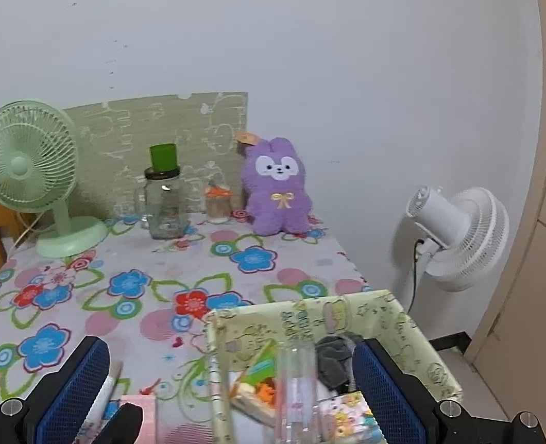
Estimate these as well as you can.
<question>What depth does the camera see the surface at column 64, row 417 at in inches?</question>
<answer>2.4</answer>
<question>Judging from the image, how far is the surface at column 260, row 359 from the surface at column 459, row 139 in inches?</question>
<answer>34.8</answer>
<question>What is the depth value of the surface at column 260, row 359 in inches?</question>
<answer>10.5</answer>
